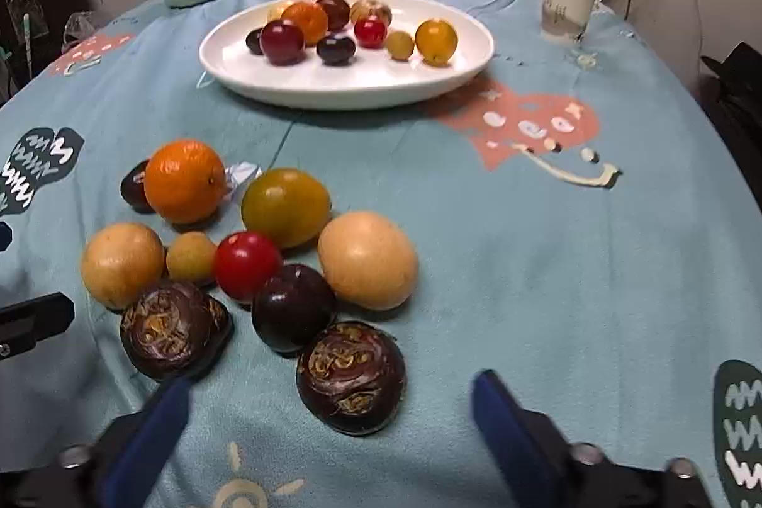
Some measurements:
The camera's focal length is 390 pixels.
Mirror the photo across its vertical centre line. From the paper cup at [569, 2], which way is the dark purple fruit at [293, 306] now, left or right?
right

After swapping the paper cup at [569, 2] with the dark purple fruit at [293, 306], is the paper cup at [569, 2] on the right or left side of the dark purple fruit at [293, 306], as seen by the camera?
left

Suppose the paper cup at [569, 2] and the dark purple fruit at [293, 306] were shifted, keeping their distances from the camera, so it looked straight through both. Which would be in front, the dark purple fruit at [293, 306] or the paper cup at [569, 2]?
the dark purple fruit

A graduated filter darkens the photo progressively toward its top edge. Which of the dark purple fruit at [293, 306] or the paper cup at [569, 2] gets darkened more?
the paper cup

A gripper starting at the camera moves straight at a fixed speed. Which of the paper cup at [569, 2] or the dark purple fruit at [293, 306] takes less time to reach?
the dark purple fruit

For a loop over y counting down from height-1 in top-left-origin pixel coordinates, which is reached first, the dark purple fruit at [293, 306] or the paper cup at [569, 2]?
the dark purple fruit

